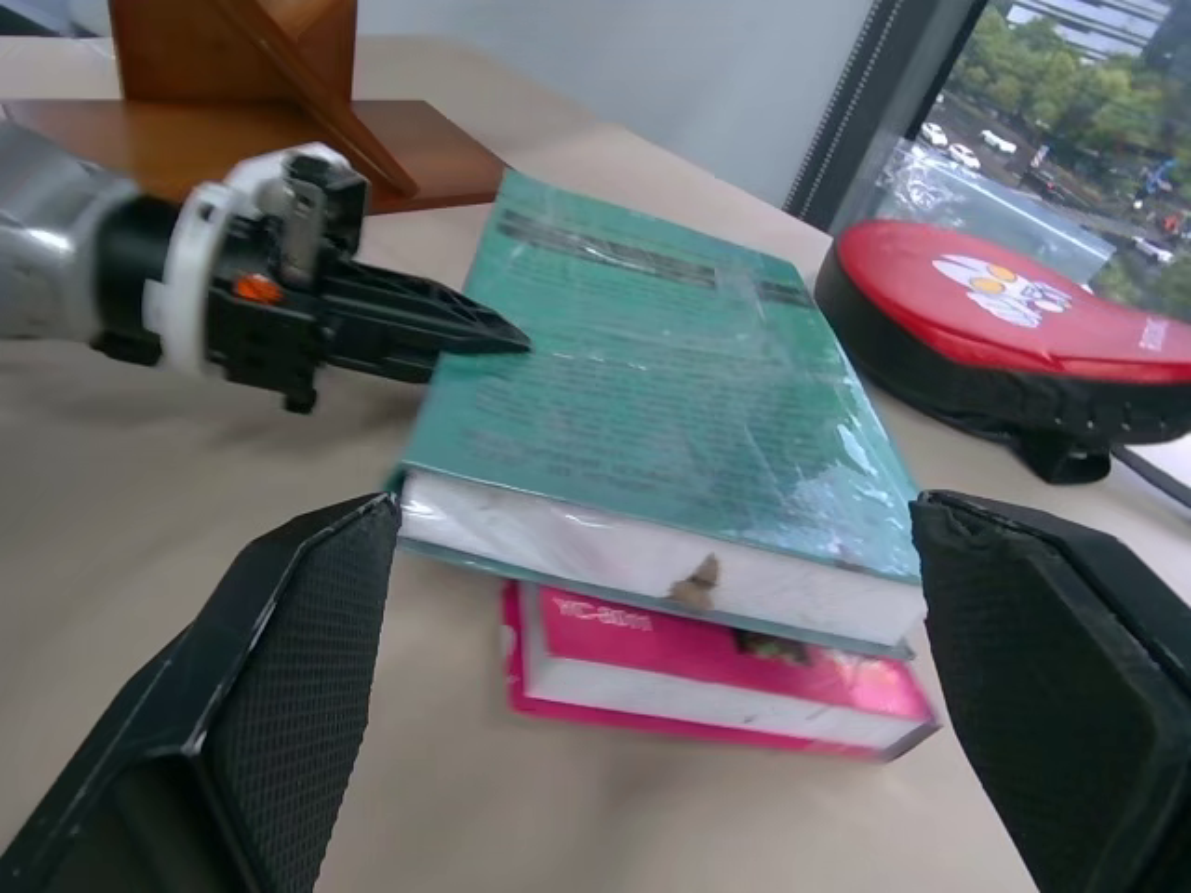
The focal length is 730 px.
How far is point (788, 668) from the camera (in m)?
0.232
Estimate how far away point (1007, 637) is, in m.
0.076
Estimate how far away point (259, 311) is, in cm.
23.9
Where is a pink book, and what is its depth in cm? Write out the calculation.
Pixel: (719, 676)
Endpoints: (508, 647), (931, 707)
Span in the image = √((931 - 508)² + (707 - 647)²) = 427 px
Real span ≈ 14.1 cm
Distance = focal length × real span / span in the image = 730 × 14.1 / 427 = 24.1 cm
